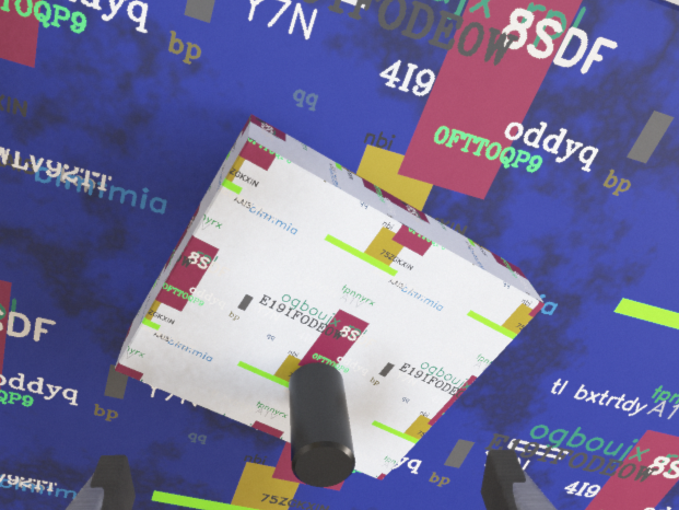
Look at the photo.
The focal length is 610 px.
what is distance of the cylinder at (319, 426) to the camera
Measure in inches. approximately 8.6 inches
Camera distance of the box at (323, 296), in inches? approximately 9.3 inches
distance camera point (437, 130)
Measure in inches. approximately 9.5 inches
Camera distance of point (576, 401), in inches? approximately 12.6 inches
